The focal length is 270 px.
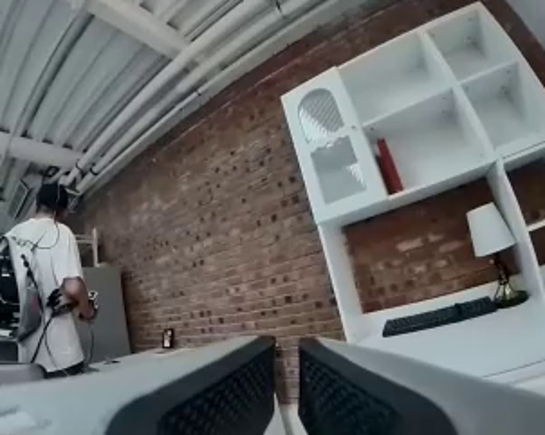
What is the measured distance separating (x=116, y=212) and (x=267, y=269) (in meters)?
1.95

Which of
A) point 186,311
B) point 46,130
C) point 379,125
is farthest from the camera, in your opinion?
point 46,130

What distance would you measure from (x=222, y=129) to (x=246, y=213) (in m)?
0.67

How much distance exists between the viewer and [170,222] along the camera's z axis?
6.911ft

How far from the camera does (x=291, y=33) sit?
1.57 meters

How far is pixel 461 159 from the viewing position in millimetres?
999

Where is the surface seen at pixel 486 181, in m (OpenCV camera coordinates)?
(0.934, -0.152, 0.996)

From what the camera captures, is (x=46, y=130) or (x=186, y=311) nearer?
(x=186, y=311)

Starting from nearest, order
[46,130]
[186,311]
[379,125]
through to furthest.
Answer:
[379,125], [186,311], [46,130]

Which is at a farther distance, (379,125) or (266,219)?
(266,219)

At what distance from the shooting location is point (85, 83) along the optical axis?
76.05 inches

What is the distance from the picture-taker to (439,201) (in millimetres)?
1107

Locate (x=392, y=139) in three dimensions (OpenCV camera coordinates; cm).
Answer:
(55.5, -35.8, 116.5)

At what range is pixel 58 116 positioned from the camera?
2.18 metres

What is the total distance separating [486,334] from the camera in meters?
0.64

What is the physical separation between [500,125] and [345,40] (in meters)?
1.01

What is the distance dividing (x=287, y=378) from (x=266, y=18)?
210.0cm

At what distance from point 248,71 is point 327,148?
1.14 m

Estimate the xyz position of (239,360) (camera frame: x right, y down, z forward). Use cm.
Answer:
(-1.2, 5.1, 9.1)

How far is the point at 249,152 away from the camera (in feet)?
5.69

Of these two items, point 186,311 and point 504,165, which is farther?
point 186,311

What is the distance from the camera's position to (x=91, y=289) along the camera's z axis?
2.10m

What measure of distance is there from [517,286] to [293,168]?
4.023ft
